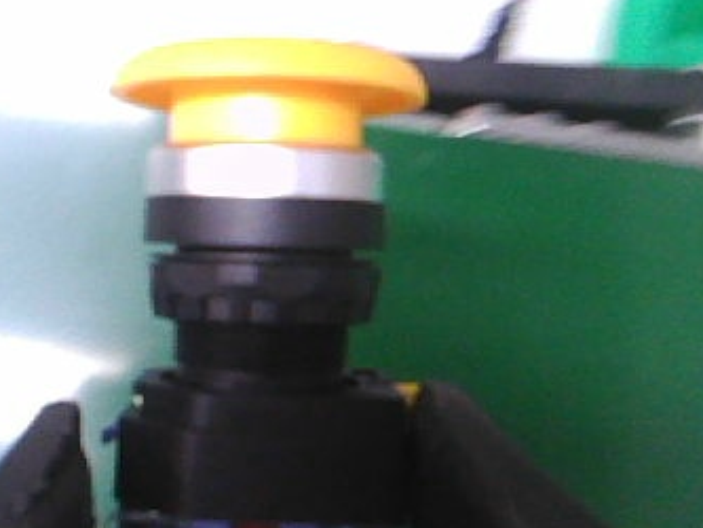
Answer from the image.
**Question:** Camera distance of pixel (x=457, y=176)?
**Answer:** About 23.9 centimetres.

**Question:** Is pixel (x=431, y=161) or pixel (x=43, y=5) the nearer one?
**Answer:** Pixel (x=431, y=161).

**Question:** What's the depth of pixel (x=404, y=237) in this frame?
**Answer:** About 23.5 centimetres.

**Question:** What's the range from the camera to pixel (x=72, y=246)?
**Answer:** About 22.7 centimetres.

